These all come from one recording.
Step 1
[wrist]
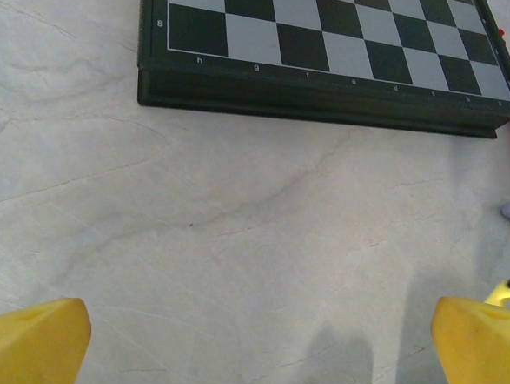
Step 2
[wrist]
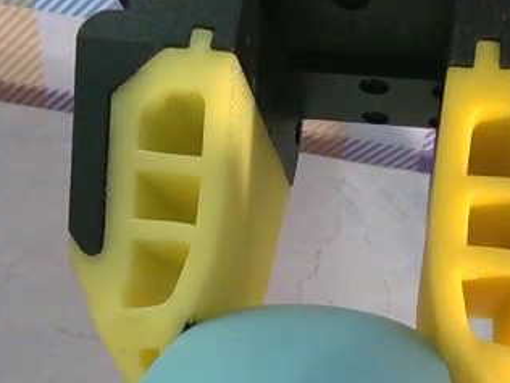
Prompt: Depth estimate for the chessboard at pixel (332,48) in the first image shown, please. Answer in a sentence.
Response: The chessboard at pixel (332,48) in the first image shown sits about 0.266m away.

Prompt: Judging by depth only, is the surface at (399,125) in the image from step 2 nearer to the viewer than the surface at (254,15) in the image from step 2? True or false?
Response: False.

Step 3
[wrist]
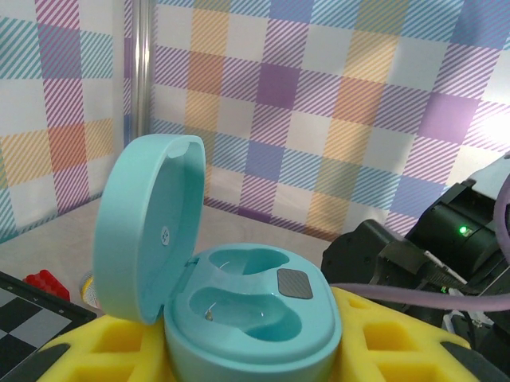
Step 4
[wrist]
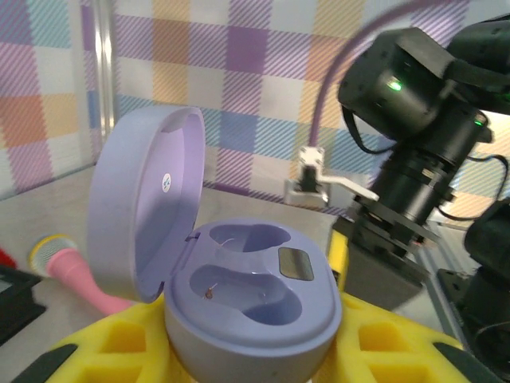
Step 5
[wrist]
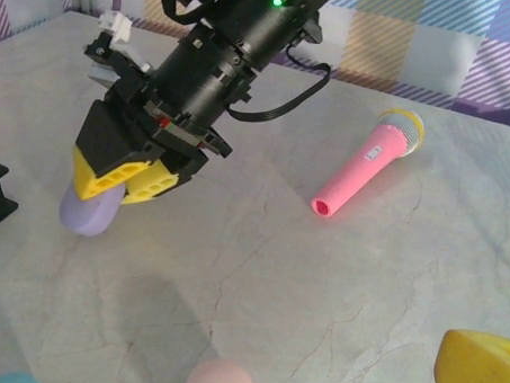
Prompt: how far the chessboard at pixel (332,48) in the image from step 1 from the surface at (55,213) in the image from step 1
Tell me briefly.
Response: 0.229m

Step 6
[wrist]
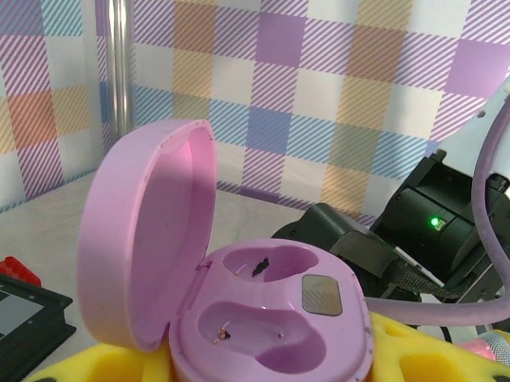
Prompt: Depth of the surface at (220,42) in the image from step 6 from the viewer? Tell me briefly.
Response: About 0.738m from the camera.

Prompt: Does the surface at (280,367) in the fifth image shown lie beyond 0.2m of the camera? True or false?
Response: True.

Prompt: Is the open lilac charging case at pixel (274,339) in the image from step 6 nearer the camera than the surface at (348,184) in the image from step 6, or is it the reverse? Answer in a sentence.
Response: The nearer one is the open lilac charging case at pixel (274,339) in the image from step 6.

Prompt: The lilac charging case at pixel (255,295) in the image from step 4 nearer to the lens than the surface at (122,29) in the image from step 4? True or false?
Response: True.

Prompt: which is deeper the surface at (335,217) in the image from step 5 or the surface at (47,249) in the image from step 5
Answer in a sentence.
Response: The surface at (335,217) in the image from step 5 is the farther one.

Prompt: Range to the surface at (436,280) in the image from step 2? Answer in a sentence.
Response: It's roughly 0.089m from the lens.

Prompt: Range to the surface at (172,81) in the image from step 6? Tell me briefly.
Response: 0.798m or so.

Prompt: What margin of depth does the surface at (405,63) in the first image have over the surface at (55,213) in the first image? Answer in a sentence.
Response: It's 0.084m deeper.

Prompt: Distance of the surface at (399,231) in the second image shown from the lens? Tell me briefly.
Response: About 0.550m from the camera.

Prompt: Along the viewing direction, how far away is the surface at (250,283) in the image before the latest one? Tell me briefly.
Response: Maybe 0.340m.

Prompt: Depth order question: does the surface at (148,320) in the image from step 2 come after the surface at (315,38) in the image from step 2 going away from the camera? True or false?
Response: False.

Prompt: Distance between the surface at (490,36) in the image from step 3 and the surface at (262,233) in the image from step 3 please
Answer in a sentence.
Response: It comes to 0.561m.

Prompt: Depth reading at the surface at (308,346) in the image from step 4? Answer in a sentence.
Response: I'd say 0.056m.

